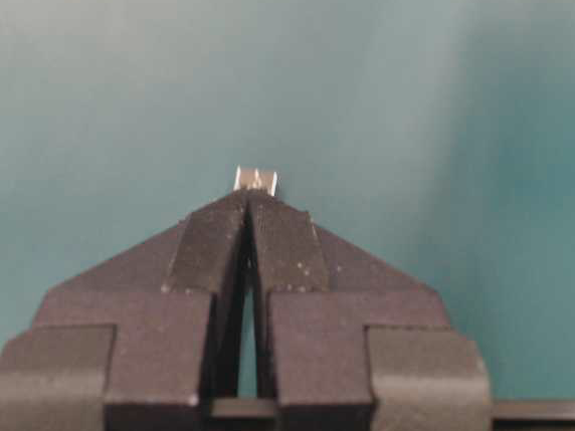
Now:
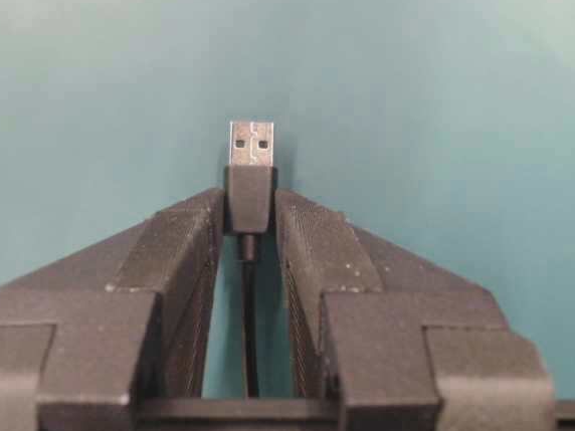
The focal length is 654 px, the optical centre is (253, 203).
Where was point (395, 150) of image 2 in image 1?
[427, 213]
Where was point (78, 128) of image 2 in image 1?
[147, 139]
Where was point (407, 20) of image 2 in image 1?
[452, 108]
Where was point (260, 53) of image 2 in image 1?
[320, 109]
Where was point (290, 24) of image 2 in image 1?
[350, 91]
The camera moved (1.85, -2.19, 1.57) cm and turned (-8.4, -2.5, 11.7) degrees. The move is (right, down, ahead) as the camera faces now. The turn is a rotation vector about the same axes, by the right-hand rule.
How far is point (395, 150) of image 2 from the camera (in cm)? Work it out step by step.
In image 1: (427, 213)
Lens distortion: small
Without the rotation = (427, 213) rotated by (8.4, 2.5, -11.7) degrees = (449, 77)
Parallax in y = 77 − 150 = -73 px
Pixels from centre = 77 − 203 = -126 px
Depth = (focal length × move down − pixels from centre × move ahead) ÷ parallax = (654 × (-2.19) − (-126) × 1.57) ÷ (-73) = (-1432.26 − (-197.82)) ÷ (-73) = -1234.44 ÷ (-73) = 16.9 cm
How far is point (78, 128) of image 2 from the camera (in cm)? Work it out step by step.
In image 1: (147, 139)
Lens distortion: small
Without the rotation = (147, 139) rotated by (8.4, 2.5, -11.7) degrees = (153, 62)
Parallax in x = 153 − 78 = 75 px
Pixels from centre = 153 − 253 = -100 px
Depth = (focal length × move right − pixels from centre × move ahead) ÷ parallax = (654 × 1.85 − (-100) × 1.57) ÷ 75 = (1209.9 − (-157)) ÷ 75 = 1366.9 ÷ 75 = 18.2 cm
